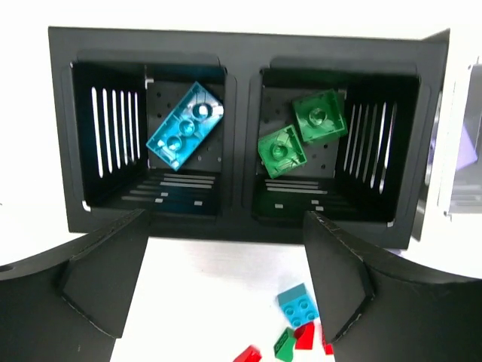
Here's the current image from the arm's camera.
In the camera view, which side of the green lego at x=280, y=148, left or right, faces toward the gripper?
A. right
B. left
B.
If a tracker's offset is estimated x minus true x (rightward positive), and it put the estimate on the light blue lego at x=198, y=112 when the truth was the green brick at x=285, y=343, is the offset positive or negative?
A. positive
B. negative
B.
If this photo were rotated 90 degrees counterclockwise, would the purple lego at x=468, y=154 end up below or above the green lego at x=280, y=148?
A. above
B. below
A.
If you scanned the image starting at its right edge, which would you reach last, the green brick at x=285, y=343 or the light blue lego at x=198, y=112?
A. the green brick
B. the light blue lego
B.
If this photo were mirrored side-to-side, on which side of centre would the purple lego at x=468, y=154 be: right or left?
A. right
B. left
B.
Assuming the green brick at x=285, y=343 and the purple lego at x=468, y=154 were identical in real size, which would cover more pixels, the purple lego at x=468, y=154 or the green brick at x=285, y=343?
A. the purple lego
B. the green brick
A.
